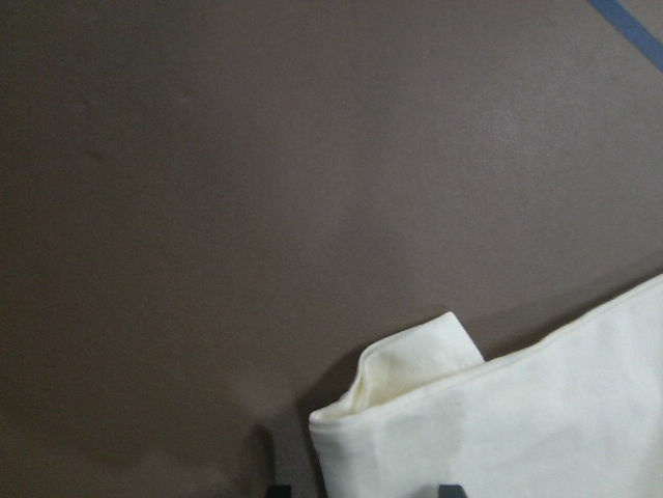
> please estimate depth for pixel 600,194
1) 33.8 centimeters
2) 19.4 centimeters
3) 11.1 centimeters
2) 19.4 centimeters
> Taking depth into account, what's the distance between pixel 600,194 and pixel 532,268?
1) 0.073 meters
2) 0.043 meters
2) 0.043 meters
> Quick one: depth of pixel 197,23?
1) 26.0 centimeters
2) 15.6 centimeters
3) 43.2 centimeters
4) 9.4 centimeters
2) 15.6 centimeters
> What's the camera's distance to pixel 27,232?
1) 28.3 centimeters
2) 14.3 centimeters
2) 14.3 centimeters
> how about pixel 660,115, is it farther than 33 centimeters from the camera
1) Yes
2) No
2) No
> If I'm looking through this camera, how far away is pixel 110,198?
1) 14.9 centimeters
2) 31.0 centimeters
1) 14.9 centimeters
